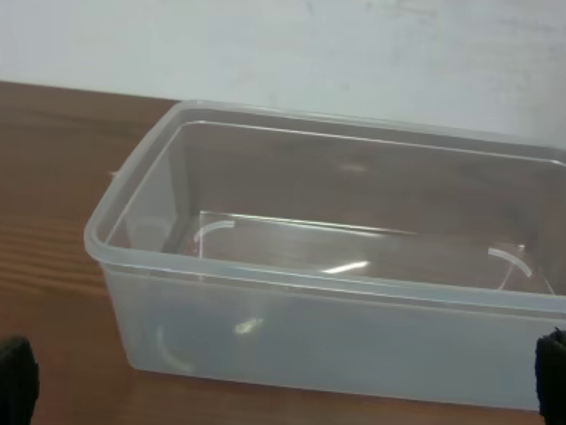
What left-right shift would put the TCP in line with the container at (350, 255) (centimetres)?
3.5 cm to the right
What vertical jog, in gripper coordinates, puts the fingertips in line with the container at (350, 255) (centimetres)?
14.6 cm down
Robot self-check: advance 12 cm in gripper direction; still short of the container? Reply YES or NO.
YES
